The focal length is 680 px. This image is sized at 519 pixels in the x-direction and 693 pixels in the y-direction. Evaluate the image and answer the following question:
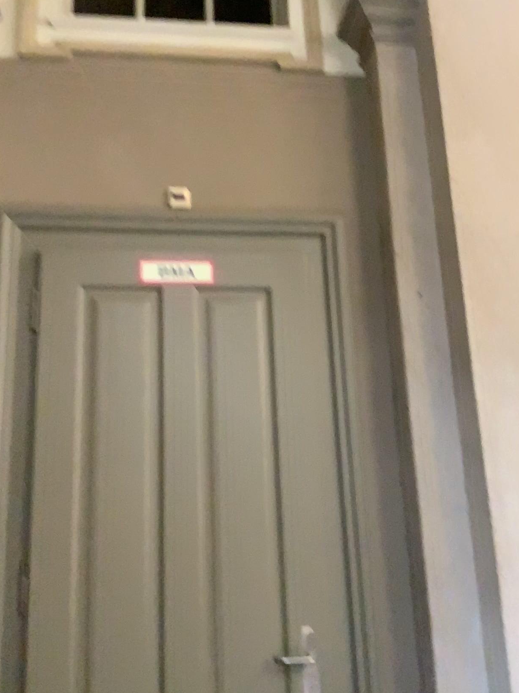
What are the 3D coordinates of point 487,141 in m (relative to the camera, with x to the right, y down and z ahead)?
(0.91, -0.82, 2.74)

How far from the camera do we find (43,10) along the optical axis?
303 centimetres

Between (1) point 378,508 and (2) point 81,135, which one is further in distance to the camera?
(2) point 81,135

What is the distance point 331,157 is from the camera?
3.05 m

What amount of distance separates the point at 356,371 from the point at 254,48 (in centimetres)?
155

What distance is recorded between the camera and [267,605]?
94.8 inches

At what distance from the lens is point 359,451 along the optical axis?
8.58 feet

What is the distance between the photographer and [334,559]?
2.50m

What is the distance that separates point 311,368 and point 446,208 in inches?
32.3

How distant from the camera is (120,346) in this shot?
8.49 feet

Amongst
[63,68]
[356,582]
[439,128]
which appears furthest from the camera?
[63,68]

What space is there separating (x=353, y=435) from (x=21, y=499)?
48.4 inches

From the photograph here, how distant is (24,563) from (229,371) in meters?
0.98

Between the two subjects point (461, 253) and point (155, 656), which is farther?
point (461, 253)

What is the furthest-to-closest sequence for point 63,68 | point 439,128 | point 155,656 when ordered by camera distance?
point 63,68 > point 439,128 > point 155,656

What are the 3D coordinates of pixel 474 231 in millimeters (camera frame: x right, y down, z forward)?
(827, -443, 2633)

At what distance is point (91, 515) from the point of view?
95.1 inches

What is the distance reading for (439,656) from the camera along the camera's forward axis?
2.46 metres

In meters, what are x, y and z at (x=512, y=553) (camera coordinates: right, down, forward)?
(0.87, 0.71, 2.33)

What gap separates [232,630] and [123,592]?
0.40 meters

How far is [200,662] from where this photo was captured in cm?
233

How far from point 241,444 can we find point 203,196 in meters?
1.07
